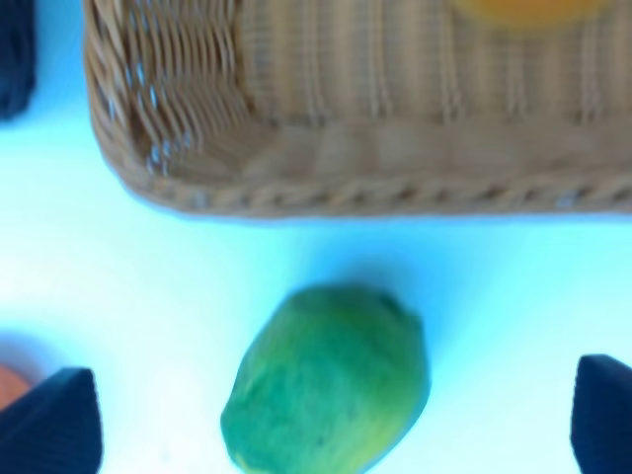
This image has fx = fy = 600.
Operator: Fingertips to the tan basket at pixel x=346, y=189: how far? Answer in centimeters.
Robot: 7.3 centimeters.
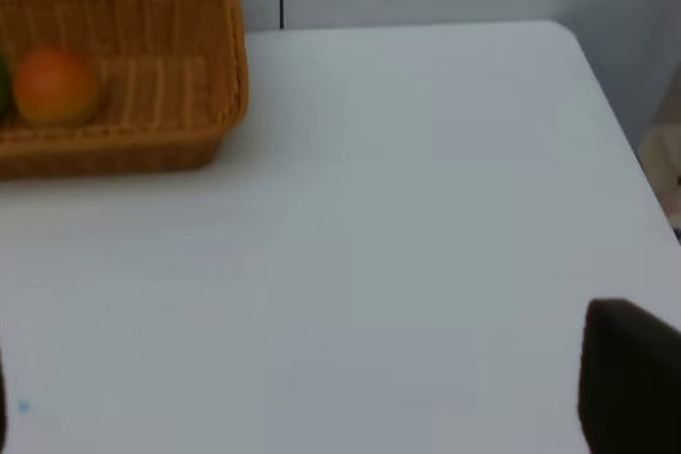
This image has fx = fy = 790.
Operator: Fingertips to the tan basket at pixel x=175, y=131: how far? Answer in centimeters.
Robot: 44.4 centimeters.
